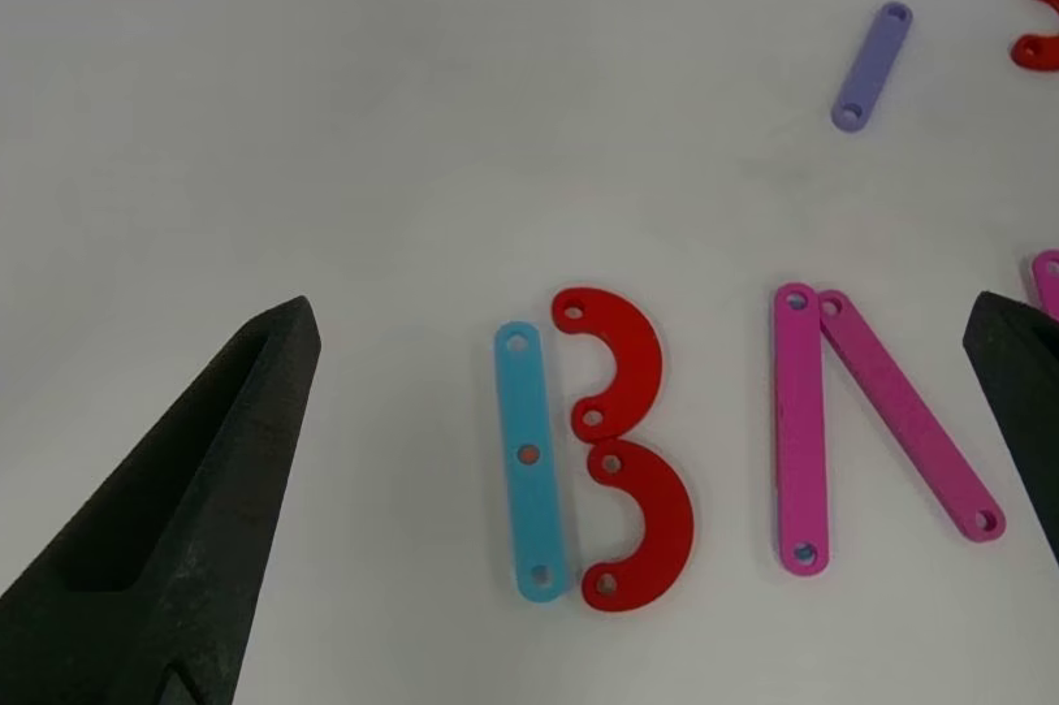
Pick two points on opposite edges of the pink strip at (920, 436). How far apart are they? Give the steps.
Real size ≈ 12.9 cm
Opposite edges: (819, 296), (994, 539)
Apparent size = √((994 - 819)² + (539 - 296)²) = 299 px
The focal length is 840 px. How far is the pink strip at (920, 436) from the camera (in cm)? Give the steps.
Distance from the camera = focal length × real size / apparent size = 840 × 12.9 / 299 = 36.2 cm
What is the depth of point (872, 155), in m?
0.424
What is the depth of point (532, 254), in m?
0.399
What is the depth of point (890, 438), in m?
0.370
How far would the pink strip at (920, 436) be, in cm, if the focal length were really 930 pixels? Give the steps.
Distance from the camera = focal length × real size / apparent size = 930 × 12.9 / 299 = 40.1 cm
